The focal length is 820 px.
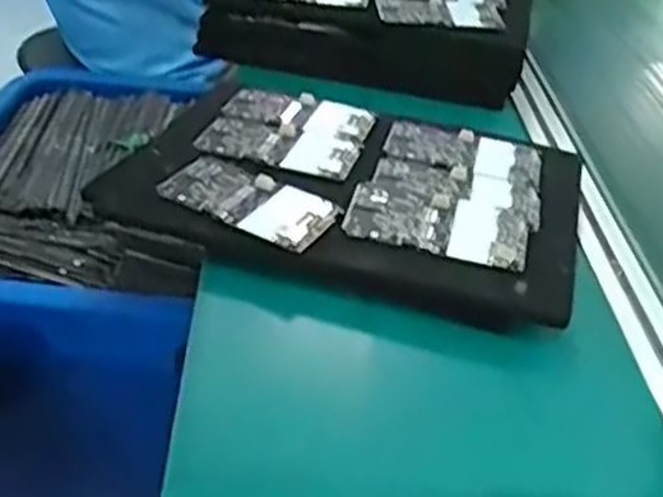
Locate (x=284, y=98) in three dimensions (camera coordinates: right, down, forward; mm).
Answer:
(-44, -141, 768)

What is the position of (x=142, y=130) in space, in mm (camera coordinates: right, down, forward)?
(-211, -132, 914)

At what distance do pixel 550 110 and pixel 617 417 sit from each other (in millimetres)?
458

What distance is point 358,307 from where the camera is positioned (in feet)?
1.87

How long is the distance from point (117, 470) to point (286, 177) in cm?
39.1

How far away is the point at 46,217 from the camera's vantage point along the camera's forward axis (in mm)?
803

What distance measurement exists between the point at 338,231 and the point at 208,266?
9.8 centimetres

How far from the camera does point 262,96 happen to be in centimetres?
77.4

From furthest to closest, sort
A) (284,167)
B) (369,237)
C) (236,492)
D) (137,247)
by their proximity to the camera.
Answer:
(137,247)
(284,167)
(369,237)
(236,492)

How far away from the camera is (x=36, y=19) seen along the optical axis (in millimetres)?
1601

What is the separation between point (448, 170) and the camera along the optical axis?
2.201ft

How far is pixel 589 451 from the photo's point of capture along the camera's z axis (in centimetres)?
48.4

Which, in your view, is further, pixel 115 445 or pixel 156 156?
pixel 115 445

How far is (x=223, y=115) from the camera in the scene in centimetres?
71.6

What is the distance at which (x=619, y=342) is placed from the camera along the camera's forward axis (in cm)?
54.1

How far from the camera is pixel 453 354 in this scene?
1.794 ft

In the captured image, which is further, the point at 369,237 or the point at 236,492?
the point at 369,237

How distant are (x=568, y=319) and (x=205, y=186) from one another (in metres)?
0.28

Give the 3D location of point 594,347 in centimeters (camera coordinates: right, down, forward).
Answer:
(17.2, 6.4, 53.4)

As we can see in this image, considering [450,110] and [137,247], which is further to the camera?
[450,110]

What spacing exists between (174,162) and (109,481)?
14.86 inches

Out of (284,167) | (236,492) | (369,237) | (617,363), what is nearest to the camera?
(236,492)

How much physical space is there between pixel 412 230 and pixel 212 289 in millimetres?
151
